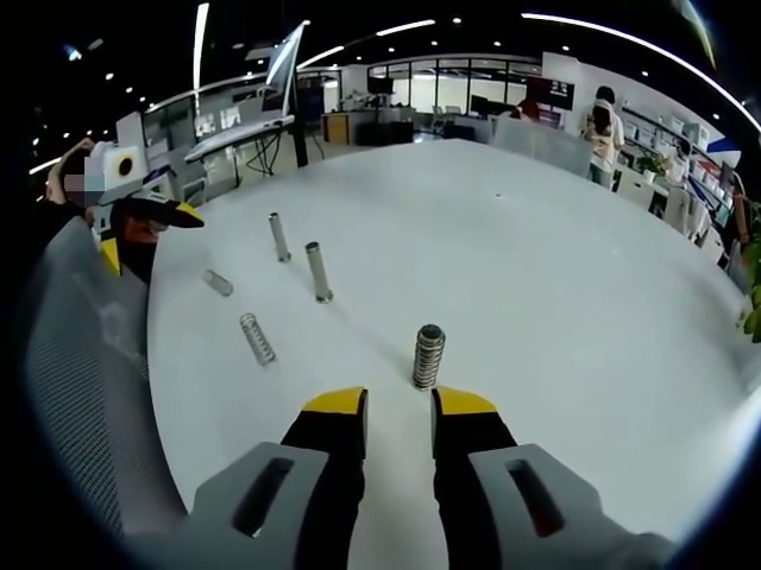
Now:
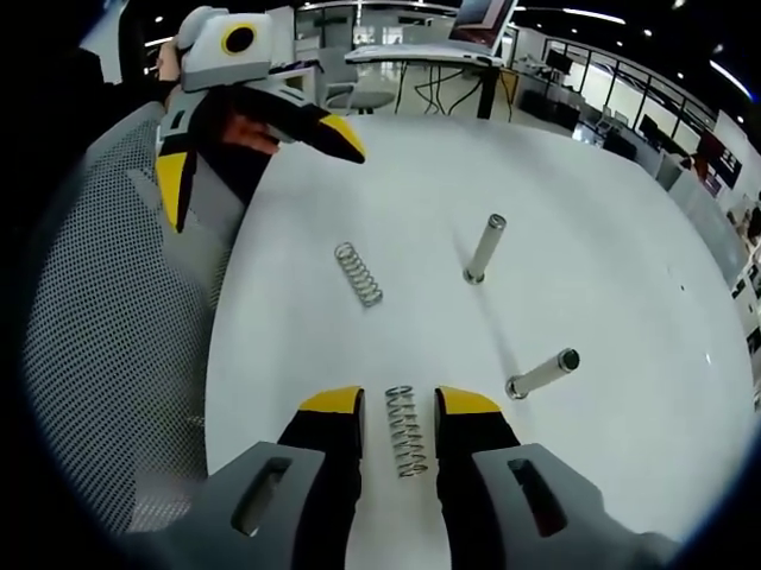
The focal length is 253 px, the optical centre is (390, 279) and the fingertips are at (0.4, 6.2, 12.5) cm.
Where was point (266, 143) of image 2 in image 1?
[149, 235]
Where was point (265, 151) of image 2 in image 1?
[151, 241]
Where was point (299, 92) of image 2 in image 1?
[161, 194]
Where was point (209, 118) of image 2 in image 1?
[116, 223]
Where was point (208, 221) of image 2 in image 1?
[127, 300]
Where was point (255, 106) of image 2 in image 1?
[139, 210]
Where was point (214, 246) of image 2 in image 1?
[133, 324]
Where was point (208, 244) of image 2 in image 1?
[128, 322]
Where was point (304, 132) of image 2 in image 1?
[173, 217]
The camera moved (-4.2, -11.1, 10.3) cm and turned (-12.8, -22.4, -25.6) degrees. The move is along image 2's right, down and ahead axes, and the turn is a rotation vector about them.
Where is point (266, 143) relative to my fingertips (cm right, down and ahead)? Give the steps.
Same point in image 1: (149, 235)
Lens distortion: too large to triangulate
Depth by eye ≈ 21.4 cm
Right of the camera ≈ -13.0 cm
Down from the camera ≈ -14.3 cm
From the fingertips = (right, down, depth) - fingertips = (-13.0, -14.3, 21.4) - (0.4, 6.2, 12.5) = (-13.4, -20.5, 8.9) cm
Would the fingertips close on that exact spot? no
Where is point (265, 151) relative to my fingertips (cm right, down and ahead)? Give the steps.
Same point in image 1: (151, 241)
Lens distortion: too large to triangulate
Depth by eye ≈ 22.0 cm
Right of the camera ≈ -13.3 cm
Down from the camera ≈ -13.6 cm
From the fingertips = (right, down, depth) - fingertips = (-13.3, -13.6, 22.0) - (0.4, 6.2, 12.5) = (-13.7, -19.8, 9.5) cm
Would the fingertips close on that exact spot? no
